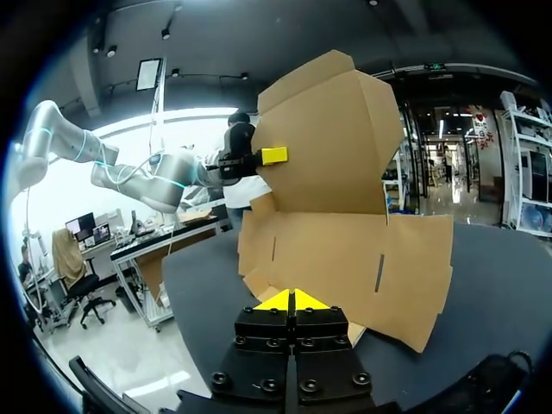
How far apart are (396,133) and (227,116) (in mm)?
3964

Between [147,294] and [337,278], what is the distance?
7.142 ft

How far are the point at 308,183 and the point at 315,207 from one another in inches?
1.47

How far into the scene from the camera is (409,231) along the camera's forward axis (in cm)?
16.3

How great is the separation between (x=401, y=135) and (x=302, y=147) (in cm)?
13.7

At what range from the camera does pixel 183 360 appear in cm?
80.9

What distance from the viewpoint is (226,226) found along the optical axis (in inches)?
84.69

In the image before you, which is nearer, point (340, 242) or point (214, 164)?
point (340, 242)

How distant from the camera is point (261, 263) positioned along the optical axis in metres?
0.33

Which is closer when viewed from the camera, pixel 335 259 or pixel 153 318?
pixel 335 259

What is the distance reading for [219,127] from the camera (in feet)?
10.24

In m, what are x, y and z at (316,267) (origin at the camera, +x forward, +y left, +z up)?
(0.247, -0.037, -0.065)

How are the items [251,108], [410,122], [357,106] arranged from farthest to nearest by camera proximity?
[251,108]
[410,122]
[357,106]

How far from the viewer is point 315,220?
0.865 ft

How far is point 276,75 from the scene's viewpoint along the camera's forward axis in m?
2.89

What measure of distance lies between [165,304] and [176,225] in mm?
730

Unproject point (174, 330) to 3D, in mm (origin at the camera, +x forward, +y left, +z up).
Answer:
(1083, 958, -913)

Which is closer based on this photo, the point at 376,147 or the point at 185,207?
the point at 376,147

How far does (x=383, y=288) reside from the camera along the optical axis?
0.17m

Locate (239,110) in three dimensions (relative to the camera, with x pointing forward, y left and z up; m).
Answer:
(3.190, 1.051, 2.310)

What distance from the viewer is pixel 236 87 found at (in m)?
3.01

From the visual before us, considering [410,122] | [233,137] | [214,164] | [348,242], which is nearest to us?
[348,242]

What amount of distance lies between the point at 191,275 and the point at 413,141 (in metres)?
2.77
